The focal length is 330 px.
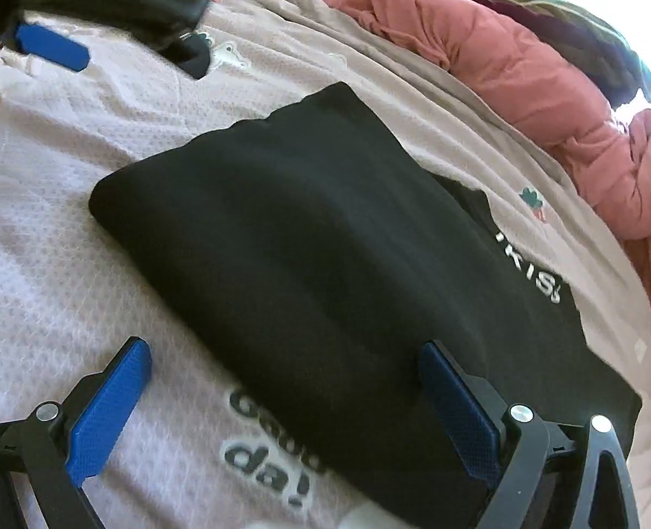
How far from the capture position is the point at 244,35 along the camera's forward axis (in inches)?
12.44

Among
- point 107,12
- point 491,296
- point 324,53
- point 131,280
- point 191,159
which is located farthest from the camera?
point 324,53

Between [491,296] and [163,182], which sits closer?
[163,182]

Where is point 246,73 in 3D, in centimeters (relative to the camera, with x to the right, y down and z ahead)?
(-6.9, -17.7, 26.5)

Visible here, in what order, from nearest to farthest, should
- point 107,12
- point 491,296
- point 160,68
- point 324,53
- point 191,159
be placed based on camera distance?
1. point 107,12
2. point 191,159
3. point 491,296
4. point 160,68
5. point 324,53

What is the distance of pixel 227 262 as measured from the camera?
116 millimetres

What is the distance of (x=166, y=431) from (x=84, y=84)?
0.242 metres

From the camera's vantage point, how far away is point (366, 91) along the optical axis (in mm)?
316

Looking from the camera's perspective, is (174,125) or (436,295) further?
(174,125)

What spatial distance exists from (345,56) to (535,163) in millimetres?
313

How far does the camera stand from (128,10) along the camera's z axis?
0.059 m

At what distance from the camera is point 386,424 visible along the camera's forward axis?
0.345 feet

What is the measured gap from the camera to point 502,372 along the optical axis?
153mm

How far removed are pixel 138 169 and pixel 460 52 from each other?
1.588 ft

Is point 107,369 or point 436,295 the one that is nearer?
point 107,369

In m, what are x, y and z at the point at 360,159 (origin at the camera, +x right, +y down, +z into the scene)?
(0.022, -0.062, 0.192)

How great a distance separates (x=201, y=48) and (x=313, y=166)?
8.1cm

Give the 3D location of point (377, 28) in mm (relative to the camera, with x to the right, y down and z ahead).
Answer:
(96, -375, 432)

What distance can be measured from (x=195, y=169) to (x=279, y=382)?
97 mm

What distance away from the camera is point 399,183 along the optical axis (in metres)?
0.197

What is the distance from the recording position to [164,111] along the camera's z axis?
0.625 ft

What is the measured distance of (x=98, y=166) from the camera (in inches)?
5.31

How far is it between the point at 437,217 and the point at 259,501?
0.574 feet
